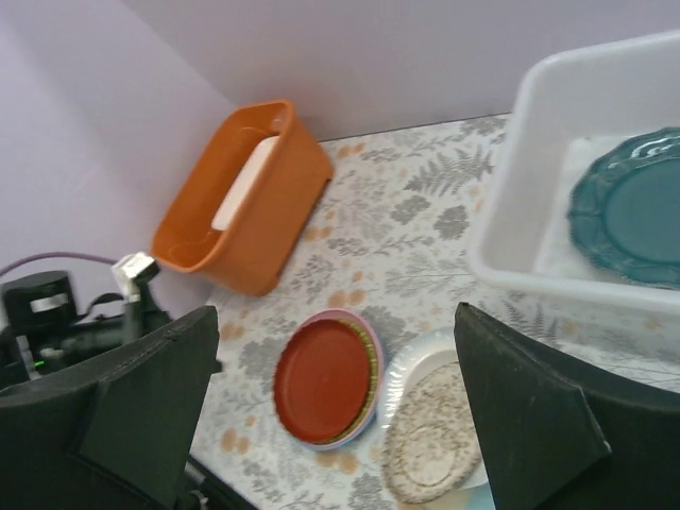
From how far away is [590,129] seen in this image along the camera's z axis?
0.553m

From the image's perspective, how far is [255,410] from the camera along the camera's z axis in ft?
2.319

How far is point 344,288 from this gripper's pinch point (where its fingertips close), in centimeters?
56.5

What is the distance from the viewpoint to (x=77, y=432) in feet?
0.227

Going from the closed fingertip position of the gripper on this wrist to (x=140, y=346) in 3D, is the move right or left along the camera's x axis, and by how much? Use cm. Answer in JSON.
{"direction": "left", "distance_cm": 4.7}

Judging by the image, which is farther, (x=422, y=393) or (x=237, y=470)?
(x=237, y=470)

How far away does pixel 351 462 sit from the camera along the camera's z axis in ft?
1.836

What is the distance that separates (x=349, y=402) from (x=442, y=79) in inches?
20.86

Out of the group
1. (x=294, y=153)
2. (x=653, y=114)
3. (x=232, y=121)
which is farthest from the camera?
(x=232, y=121)

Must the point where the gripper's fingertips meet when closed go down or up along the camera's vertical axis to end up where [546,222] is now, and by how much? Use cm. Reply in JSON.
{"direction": "up", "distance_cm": 6.7}

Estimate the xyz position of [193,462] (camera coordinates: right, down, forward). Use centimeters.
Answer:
(-25.9, 35.9, 73.2)

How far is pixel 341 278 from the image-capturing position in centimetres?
72.8

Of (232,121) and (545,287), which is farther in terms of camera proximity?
(232,121)

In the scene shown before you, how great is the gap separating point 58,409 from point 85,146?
87.8 cm

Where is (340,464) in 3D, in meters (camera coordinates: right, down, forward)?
(0.000, 0.280, 0.567)

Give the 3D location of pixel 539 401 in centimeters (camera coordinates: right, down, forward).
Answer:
(4.1, 2.9, 8.5)

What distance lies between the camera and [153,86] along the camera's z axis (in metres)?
0.865

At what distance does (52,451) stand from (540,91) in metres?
0.585

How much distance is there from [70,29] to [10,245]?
1.331 ft

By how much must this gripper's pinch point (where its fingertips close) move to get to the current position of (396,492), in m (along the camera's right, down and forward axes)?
(0.061, 0.227, 0.288)

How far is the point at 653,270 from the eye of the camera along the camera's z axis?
0.423 meters

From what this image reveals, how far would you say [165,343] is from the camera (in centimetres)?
10.3

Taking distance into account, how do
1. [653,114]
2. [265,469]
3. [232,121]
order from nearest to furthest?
[653,114], [265,469], [232,121]

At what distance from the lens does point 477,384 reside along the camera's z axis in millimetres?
123

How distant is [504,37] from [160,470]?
65.4cm

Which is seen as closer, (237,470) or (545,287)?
(545,287)

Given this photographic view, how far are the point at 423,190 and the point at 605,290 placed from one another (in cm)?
39.2
